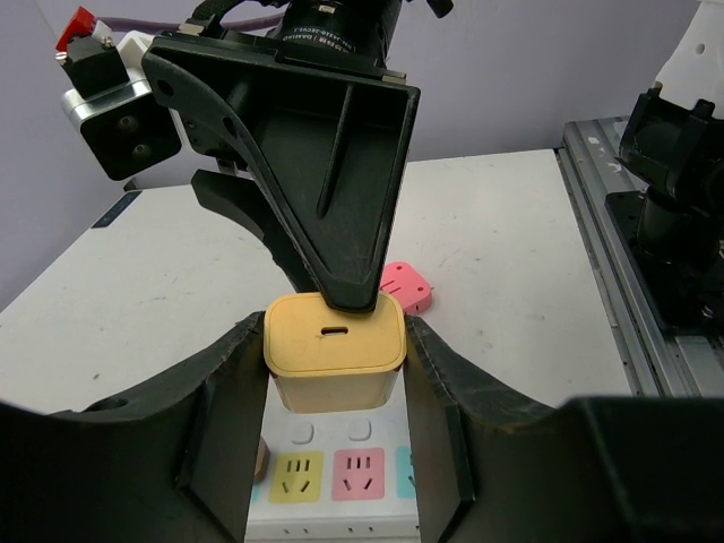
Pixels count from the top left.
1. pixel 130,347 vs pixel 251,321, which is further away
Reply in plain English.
In this photo, of pixel 130,347 and pixel 251,321, the more distant one is pixel 130,347.
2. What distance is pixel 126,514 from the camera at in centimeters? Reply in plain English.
Pixel 126,514 appears at a camera distance of 6.0 cm.
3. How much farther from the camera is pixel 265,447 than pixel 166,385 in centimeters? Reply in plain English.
The depth of pixel 265,447 minus the depth of pixel 166,385 comes out to 21.6 cm.
